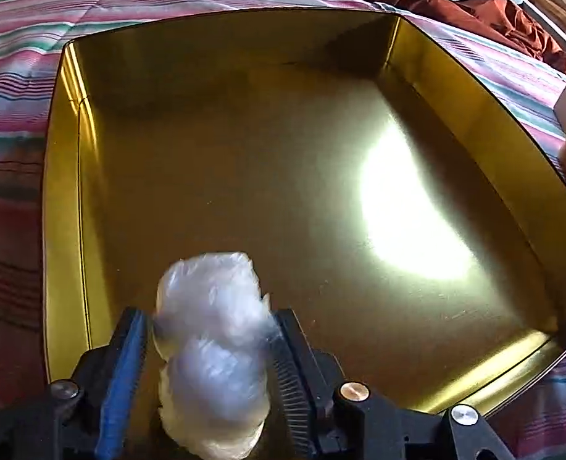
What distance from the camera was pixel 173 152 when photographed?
0.219 metres

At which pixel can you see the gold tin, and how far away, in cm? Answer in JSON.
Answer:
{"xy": [517, 157], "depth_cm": 21.9}

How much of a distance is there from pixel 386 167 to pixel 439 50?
0.371ft

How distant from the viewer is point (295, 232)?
200mm

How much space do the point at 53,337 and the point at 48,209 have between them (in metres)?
0.054

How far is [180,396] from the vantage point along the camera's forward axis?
0.329 feet

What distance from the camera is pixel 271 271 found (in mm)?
185

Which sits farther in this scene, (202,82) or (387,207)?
(202,82)

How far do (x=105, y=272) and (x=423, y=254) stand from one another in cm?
17.0

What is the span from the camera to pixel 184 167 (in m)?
0.213

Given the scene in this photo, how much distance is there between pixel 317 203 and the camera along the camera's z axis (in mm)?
214

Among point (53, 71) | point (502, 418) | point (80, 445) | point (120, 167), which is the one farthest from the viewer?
point (53, 71)

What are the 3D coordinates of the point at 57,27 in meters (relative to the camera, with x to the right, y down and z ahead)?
(-0.228, -0.217, 0.305)

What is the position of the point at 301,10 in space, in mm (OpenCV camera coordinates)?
(21, -167, 257)

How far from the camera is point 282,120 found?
250mm

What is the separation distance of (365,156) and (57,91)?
19.1cm

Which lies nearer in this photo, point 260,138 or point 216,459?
point 216,459

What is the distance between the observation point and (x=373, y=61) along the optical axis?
12.21 inches
